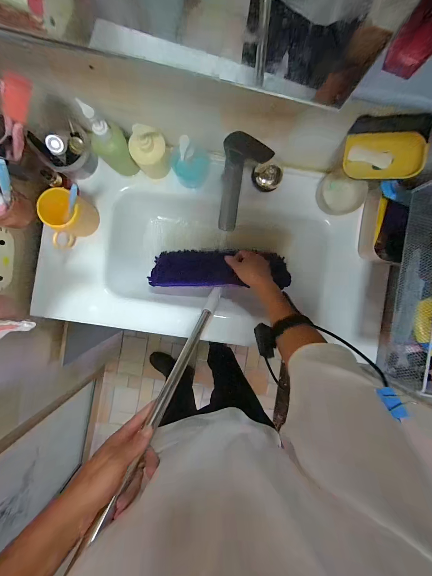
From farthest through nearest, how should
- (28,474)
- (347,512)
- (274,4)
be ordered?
(28,474)
(274,4)
(347,512)

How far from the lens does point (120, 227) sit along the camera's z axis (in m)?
0.624

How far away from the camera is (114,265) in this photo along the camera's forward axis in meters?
0.626

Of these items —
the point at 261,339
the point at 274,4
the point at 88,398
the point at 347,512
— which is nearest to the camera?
the point at 347,512

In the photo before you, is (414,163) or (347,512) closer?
(347,512)

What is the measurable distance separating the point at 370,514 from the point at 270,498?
82mm

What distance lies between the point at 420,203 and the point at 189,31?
1.700 metres

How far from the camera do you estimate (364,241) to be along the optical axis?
0.583 m

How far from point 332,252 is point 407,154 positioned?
0.234m

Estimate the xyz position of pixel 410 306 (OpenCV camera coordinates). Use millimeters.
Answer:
(348, 32, 416)

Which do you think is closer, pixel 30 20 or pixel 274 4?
pixel 30 20

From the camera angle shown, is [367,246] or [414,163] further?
[367,246]

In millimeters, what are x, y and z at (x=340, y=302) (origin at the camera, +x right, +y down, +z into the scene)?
(314, 37, 586)

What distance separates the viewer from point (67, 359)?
0.832m

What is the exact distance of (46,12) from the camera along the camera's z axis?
0.454m

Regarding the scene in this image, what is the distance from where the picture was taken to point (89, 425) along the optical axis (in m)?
1.329

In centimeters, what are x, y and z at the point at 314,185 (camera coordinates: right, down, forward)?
(24.9, -25.7, 58.5)

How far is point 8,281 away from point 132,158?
0.367m

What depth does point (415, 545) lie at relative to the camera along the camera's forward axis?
0.165 metres

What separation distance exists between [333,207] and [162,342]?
3.997 feet

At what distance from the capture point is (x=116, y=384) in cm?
143.4

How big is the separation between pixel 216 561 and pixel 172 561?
3.7cm

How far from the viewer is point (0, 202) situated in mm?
452
